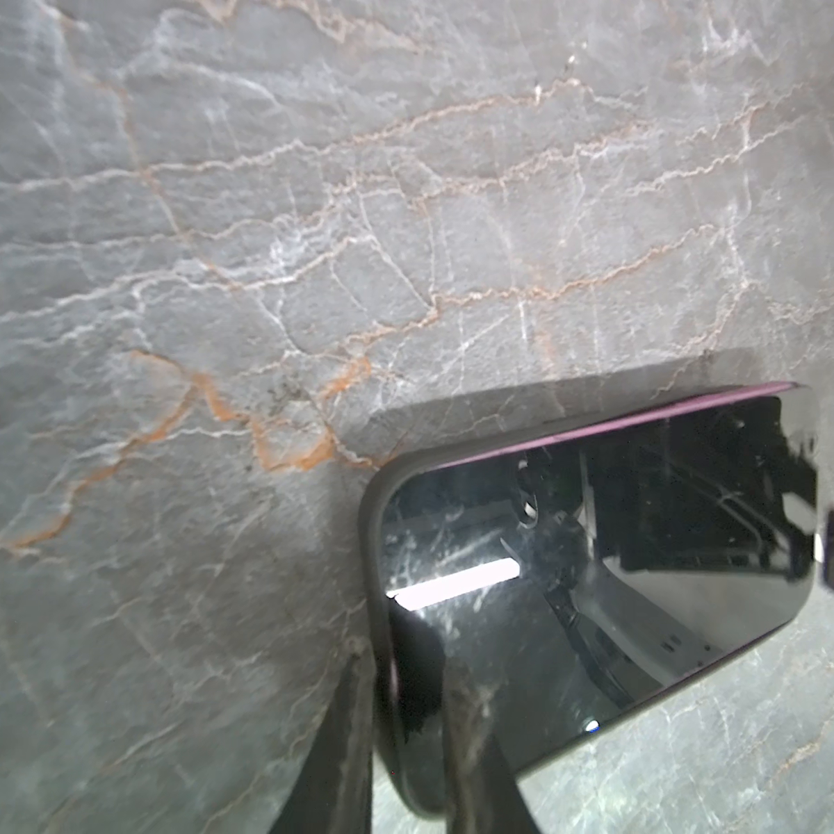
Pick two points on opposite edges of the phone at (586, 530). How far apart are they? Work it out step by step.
Real size ≈ 7.5 cm
Opposite edges: (563, 421), (627, 716)
Size in pixels = √((627 − 563)² + (716 − 421)²) = 302 px
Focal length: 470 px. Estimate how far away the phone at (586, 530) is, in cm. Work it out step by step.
Depth = focal length × real size ÷ size in pixels = 470 × 7.5 ÷ 302 = 11.7 cm
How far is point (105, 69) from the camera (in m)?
0.082
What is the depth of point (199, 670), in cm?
8.8
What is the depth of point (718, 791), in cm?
15.1
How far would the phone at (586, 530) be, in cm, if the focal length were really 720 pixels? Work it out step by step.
Depth = focal length × real size ÷ size in pixels = 720 × 7.5 ÷ 302 = 17.9 cm
